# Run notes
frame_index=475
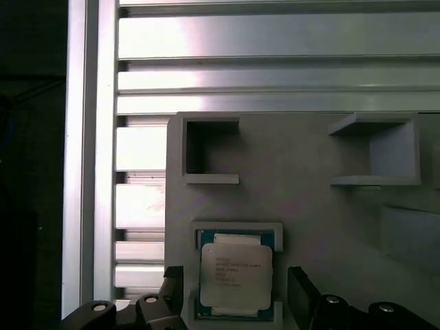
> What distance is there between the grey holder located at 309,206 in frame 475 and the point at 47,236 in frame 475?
1130 mm
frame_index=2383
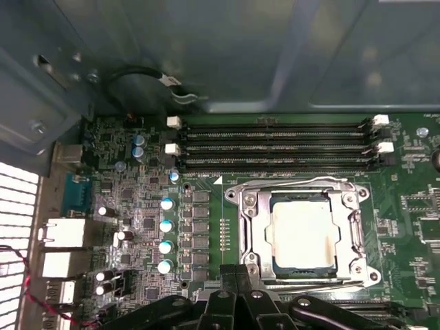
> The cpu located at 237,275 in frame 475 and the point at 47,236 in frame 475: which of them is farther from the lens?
the point at 47,236 in frame 475
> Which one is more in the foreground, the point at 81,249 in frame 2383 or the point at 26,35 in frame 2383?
the point at 26,35 in frame 2383
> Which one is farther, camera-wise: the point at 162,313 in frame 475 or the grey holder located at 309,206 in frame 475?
the grey holder located at 309,206 in frame 475
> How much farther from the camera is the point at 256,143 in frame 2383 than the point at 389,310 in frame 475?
100 mm
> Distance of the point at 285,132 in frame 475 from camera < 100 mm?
no
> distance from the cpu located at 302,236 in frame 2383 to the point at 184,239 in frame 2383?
79 mm
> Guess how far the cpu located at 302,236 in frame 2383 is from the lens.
180 mm
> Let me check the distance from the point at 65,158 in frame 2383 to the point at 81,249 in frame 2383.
60 mm
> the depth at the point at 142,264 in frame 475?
188 mm
